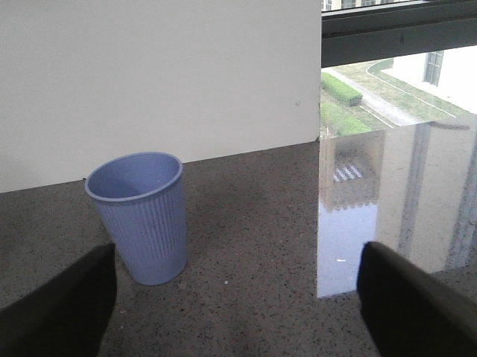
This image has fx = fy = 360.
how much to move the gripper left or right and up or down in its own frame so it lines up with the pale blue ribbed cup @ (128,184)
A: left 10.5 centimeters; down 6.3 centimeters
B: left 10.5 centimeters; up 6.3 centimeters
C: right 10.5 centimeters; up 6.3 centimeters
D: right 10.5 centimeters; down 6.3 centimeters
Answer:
A
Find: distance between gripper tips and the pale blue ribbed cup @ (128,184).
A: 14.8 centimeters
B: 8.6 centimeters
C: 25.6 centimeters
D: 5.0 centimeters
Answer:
C
